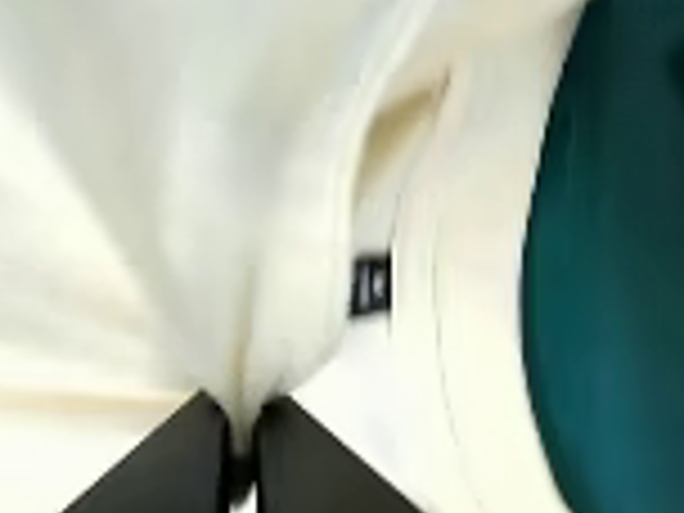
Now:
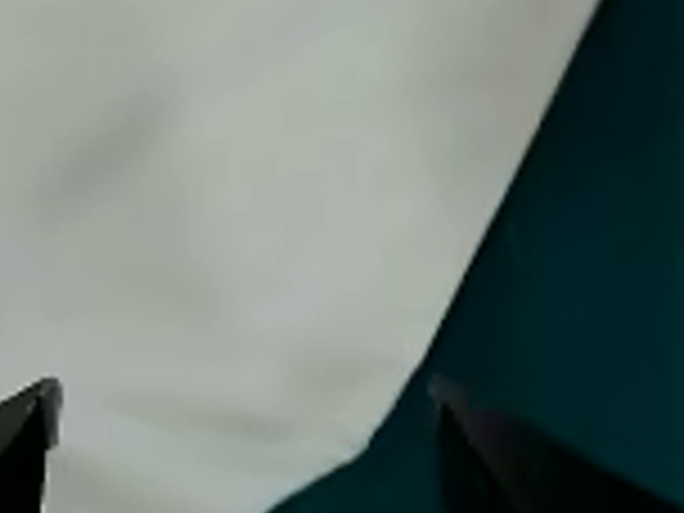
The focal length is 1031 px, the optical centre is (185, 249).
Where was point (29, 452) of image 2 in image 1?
on the gripper
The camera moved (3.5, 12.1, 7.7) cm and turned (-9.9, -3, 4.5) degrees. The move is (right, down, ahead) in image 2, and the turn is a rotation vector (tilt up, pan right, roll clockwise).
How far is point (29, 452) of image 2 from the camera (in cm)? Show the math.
In image 1: it moves with the camera, so can't triangulate
Estimated depth ~ 14.8 cm
